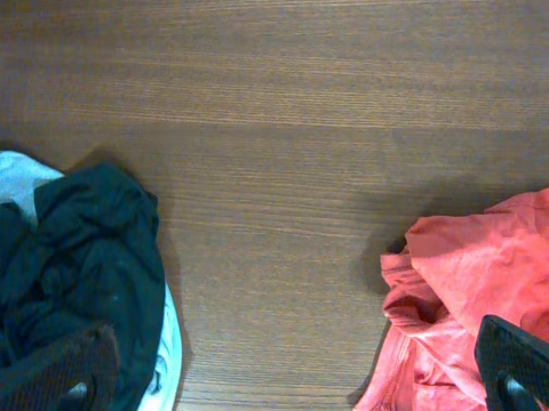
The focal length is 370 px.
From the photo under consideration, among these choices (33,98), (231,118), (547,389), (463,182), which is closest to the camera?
(547,389)

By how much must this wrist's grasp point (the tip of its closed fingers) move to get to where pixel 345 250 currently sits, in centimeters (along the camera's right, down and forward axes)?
(6.1, 0.8, 24.4)

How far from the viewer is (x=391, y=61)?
34.2 centimetres

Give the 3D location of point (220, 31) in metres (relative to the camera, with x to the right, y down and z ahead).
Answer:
(-0.053, -0.172, 0.369)

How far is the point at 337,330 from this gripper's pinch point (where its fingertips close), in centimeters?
26.0

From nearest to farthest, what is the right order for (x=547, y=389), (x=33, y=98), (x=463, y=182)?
(x=547, y=389) → (x=463, y=182) → (x=33, y=98)

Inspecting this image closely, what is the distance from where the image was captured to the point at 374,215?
1.107ft

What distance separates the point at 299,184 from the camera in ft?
1.146

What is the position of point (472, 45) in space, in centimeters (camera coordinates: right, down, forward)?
(18.5, -15.0, 33.2)

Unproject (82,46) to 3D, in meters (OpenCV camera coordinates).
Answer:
(-0.195, -0.163, 0.391)

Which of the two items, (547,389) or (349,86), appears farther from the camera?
(349,86)

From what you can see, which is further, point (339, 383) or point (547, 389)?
point (339, 383)

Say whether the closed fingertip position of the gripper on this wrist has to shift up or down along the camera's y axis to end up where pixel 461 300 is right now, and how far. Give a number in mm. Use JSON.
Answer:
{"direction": "down", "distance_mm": 41}

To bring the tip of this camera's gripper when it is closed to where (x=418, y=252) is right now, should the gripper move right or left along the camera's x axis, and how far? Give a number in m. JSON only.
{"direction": "right", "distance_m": 0.107}

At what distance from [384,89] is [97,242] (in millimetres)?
301

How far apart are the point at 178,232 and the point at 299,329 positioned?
14.6cm

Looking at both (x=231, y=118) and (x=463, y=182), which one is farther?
(x=231, y=118)

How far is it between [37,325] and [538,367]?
1.196 feet

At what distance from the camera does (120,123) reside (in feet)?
1.244

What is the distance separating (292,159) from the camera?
1.153 ft

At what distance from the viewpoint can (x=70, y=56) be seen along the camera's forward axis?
0.392 m

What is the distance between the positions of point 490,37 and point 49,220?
1.463 ft

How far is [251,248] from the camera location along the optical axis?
0.353 meters

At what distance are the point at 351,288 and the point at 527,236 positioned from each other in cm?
15.0

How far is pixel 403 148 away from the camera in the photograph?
337 mm

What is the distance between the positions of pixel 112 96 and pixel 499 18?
380mm

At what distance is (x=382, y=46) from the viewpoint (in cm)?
34.4
